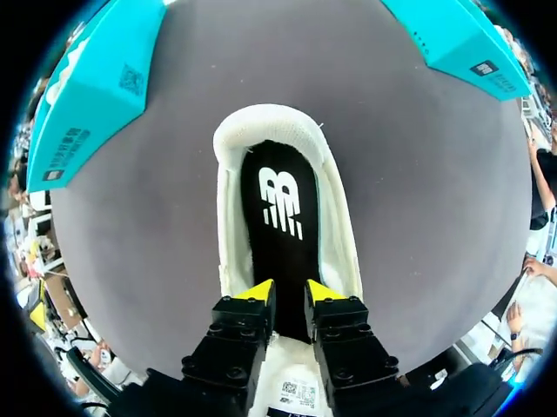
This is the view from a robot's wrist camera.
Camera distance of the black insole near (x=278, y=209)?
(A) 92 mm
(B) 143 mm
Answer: B
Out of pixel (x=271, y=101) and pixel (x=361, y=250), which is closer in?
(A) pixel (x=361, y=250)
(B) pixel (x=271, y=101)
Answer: B
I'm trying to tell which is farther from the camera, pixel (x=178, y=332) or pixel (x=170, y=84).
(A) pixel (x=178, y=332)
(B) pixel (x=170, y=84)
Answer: A
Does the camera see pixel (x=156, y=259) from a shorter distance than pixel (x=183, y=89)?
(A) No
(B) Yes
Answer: A
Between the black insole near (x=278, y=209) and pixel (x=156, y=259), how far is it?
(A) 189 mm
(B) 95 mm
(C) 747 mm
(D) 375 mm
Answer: A
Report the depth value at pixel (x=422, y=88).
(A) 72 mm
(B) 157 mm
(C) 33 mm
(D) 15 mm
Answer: B
